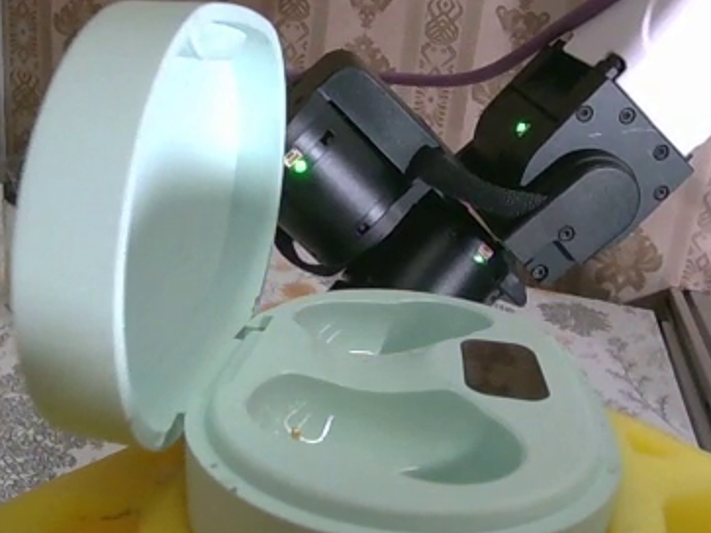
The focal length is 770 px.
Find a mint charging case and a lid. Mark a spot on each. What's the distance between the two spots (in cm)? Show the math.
Mint charging case: at (406, 453), depth ≈ 6.9 cm
Lid: at (96, 355), depth ≈ 5.4 cm
Difference across the image ≈ 2.5 cm
Depth difference = 6.9 − 5.4 = 1.5 cm
Distance = √(difference across the image² + depth difference²) = √(2.5² + 1.5²) = 2.9 cm
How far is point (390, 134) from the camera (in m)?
0.29
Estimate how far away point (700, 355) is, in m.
0.62
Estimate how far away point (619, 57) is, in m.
0.29
